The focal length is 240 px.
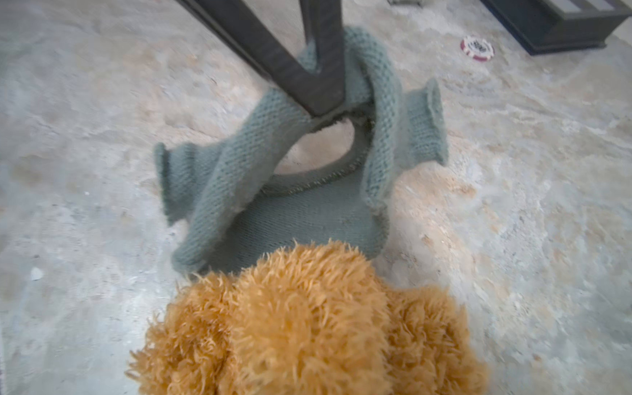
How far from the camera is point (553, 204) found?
0.719 ft

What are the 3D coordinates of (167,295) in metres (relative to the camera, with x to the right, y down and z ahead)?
(-0.094, 0.058, 0.150)

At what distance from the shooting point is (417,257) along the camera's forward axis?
18.1 cm

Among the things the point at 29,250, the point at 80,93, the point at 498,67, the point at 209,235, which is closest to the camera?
the point at 209,235

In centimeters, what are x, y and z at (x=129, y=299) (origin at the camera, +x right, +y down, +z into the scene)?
(-11.7, 5.9, 14.6)

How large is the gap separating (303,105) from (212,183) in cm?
4.9

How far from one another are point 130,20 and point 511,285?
0.425m

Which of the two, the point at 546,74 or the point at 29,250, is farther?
the point at 546,74

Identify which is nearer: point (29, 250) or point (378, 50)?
point (378, 50)

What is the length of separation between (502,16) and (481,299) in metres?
0.365

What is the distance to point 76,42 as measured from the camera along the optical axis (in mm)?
239

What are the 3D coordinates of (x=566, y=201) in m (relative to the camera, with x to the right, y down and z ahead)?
(0.218, 0.003, 0.222)

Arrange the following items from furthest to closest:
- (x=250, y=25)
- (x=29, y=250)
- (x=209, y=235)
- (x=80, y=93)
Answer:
(x=80, y=93) → (x=29, y=250) → (x=209, y=235) → (x=250, y=25)

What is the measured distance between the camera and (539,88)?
291 millimetres

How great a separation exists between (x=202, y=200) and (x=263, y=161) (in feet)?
0.106

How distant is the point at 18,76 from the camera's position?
213 millimetres

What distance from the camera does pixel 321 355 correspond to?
0.058 meters

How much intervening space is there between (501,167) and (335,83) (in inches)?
8.27

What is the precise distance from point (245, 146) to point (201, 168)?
37mm

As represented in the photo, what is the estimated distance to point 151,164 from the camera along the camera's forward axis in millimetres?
189

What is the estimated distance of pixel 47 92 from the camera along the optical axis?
0.685 feet

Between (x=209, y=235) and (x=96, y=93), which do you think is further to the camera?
(x=96, y=93)

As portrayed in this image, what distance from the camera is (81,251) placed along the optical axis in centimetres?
15.4
